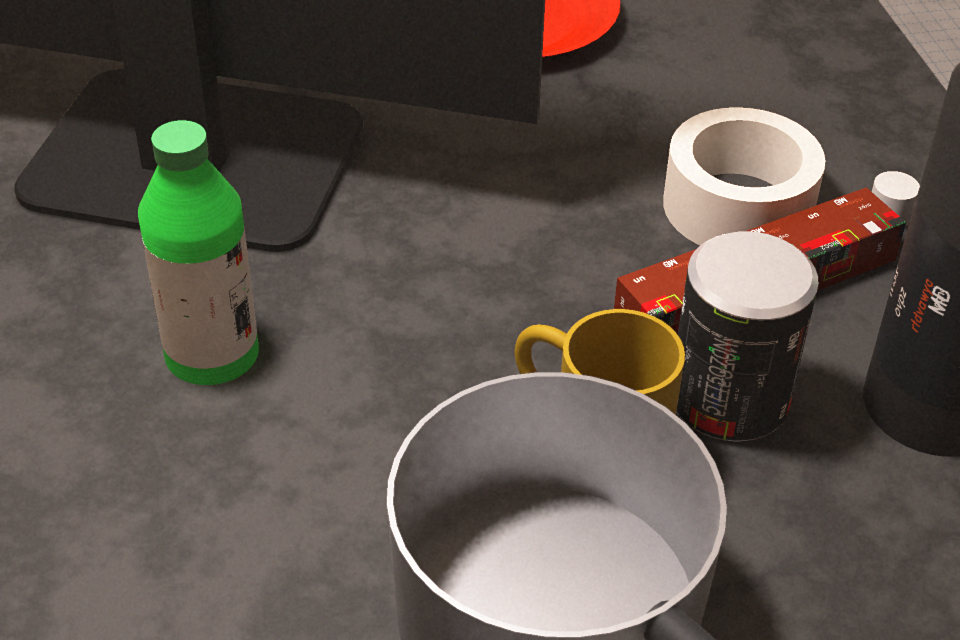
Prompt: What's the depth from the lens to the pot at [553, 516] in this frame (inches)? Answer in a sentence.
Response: It's about 33.6 in away.

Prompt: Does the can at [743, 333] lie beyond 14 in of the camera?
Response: yes

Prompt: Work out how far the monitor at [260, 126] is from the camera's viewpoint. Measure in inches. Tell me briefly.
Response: Maybe 43.5 in.

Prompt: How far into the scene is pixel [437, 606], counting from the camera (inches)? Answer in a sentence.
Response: The depth is 28.0 in.

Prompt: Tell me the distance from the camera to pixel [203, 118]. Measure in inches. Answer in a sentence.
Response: The depth is 40.3 in.

